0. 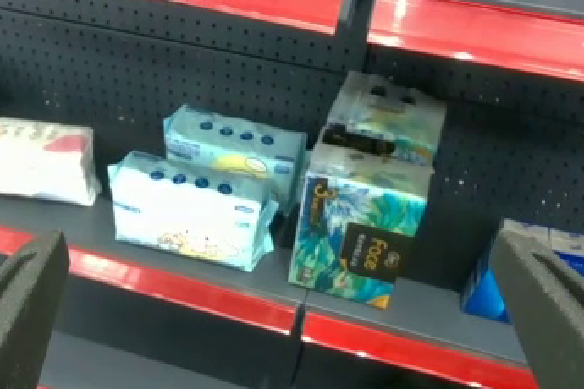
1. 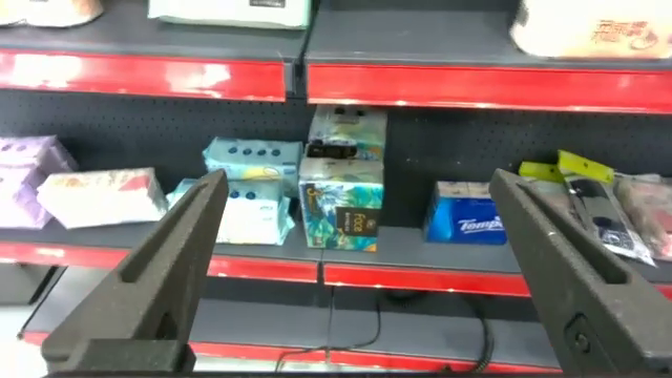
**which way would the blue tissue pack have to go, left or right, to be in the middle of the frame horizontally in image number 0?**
right

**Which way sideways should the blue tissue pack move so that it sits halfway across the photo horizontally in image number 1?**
left

